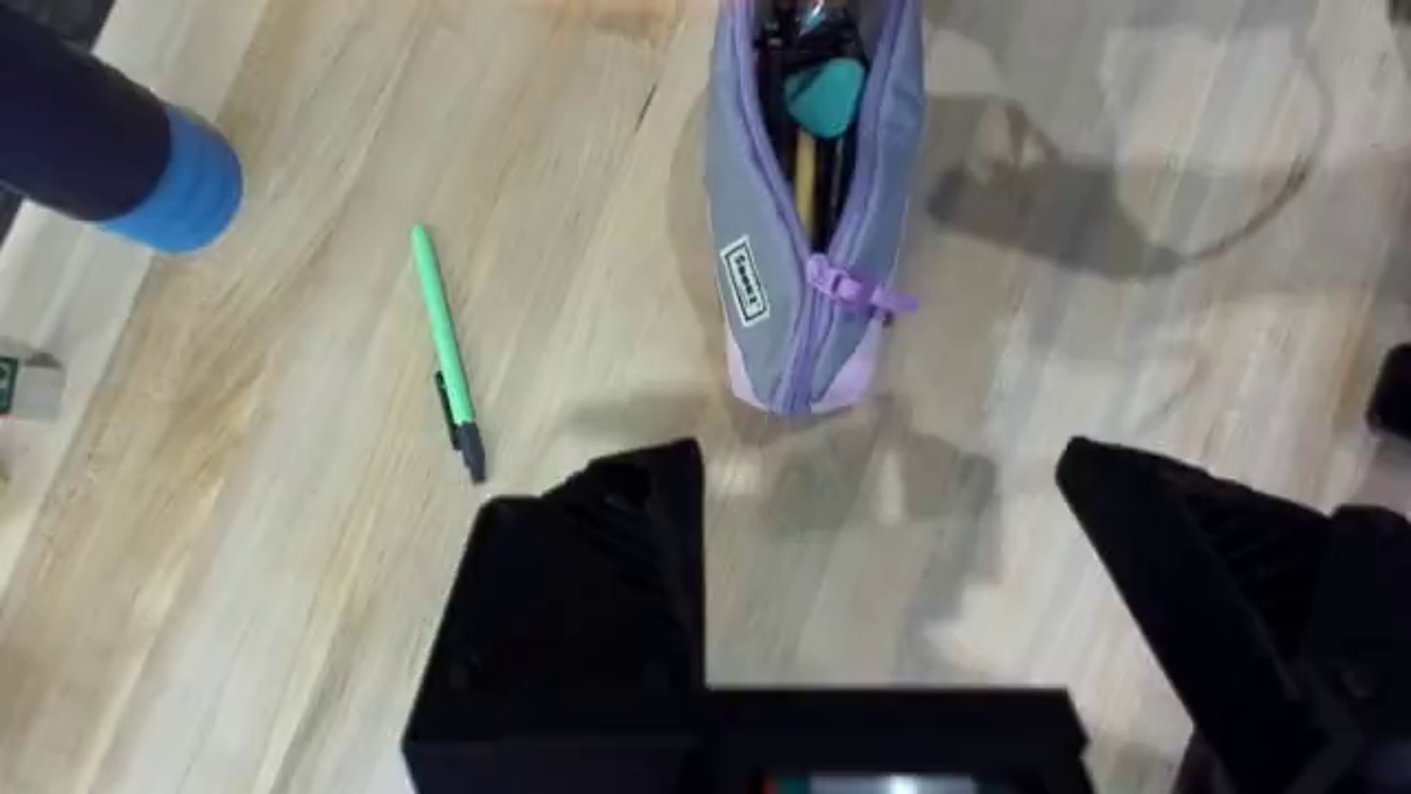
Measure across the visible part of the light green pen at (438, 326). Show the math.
True span ≈ 14.4 cm
Edges: (415, 225), (475, 481)
Span in pixels = √((475 − 415)² + (481 − 225)²) = 263 px
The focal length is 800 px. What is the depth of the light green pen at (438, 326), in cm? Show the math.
Distance from the camera = focal length × true span / span in pixels = 800 × 14.4 / 263 = 43.8 cm
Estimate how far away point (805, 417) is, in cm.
42.5
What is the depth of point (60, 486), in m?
0.44
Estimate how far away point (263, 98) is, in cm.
45.7
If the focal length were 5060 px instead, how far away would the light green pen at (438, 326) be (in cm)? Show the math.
Distance from the camera = focal length × true span / span in pixels = 5060 × 14.4 / 263 = 277.0 cm
